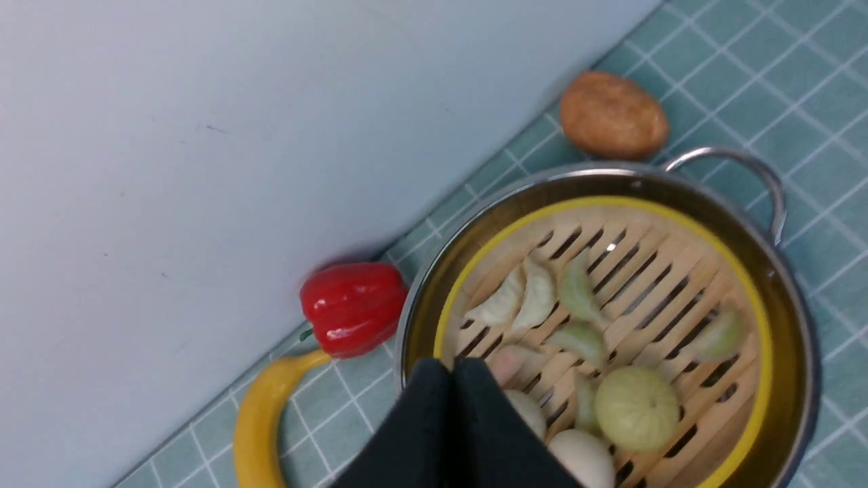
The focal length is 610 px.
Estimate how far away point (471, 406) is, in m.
0.10
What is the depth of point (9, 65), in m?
0.25
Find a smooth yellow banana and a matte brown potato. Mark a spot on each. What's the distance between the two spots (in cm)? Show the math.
Smooth yellow banana: pixel (258, 463), depth ≈ 50.4 cm
Matte brown potato: pixel (613, 116), depth ≈ 46.3 cm
Offset in the image plane ≈ 39.3 cm
Depth offset = 50.4 − 46.3 = 4.1 cm
Total distance = √(offset in the image plane² + depth offset²) = √(39.3² + 4.1²) = 39.5 cm
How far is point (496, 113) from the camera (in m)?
0.51
